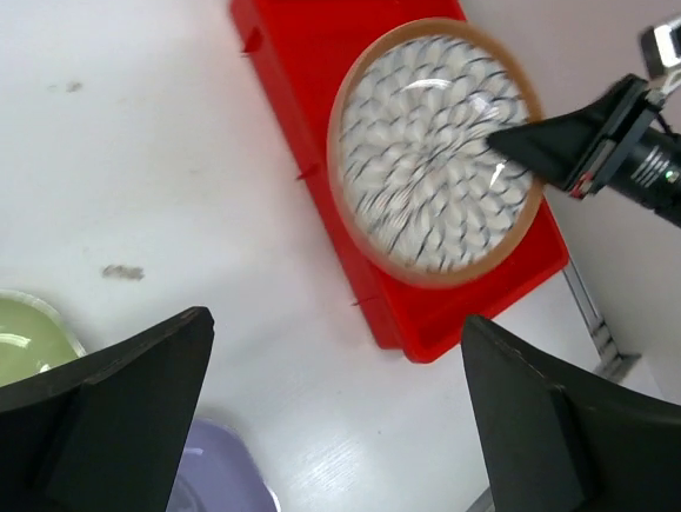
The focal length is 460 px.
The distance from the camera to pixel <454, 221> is 40 cm.
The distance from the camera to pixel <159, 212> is 41 cm.
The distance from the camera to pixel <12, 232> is 36 cm.
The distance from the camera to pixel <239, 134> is 47 cm.
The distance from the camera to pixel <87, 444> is 8 cm.
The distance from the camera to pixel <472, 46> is 39 cm.
